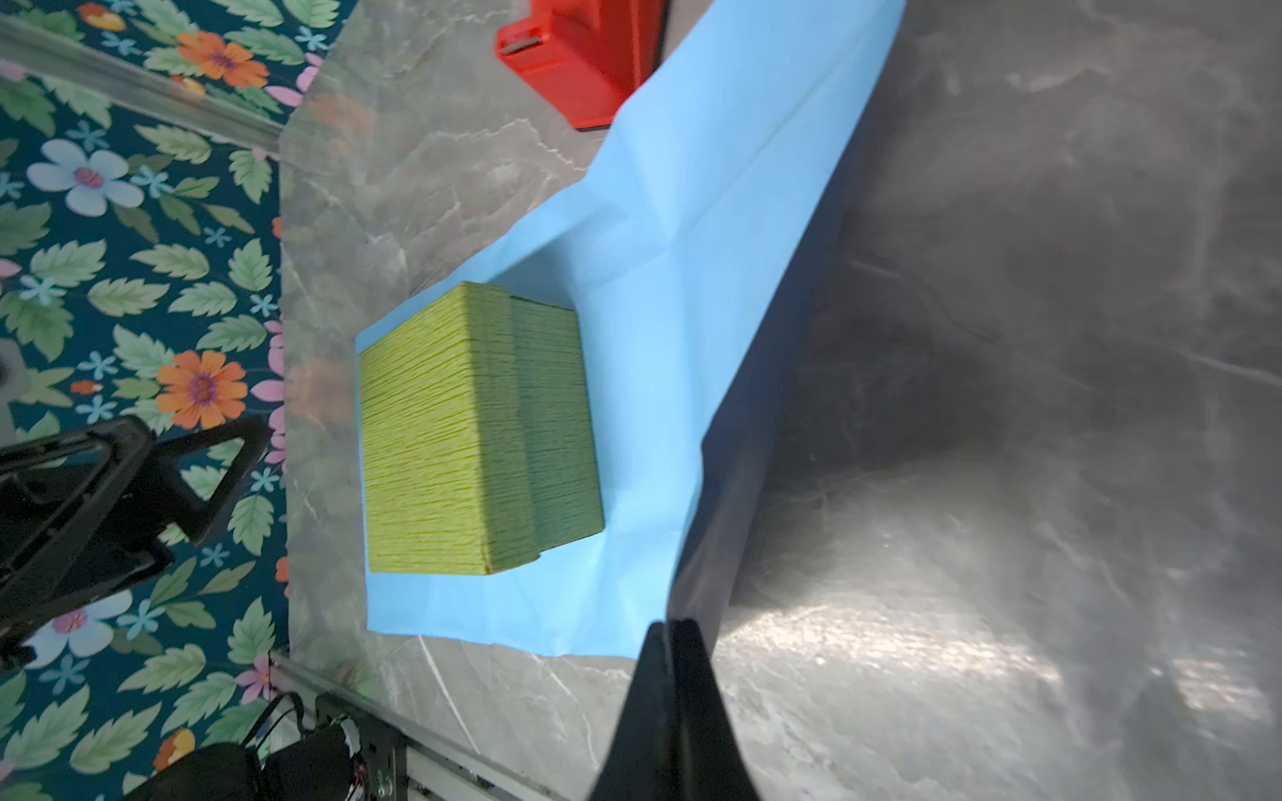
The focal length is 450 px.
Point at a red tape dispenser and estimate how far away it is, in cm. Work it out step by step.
Position in the image: (581, 48)
Endpoints: (506, 64), (655, 64)
Size in the image = 655 − 506 = 149 px
Real size ≈ 7.5 cm
Distance = focal length × real size ÷ size in the image = 450 × 7.5 ÷ 149 = 22.7 cm
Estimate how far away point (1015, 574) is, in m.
0.148
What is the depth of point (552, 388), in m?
0.246
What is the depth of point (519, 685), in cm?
30.2
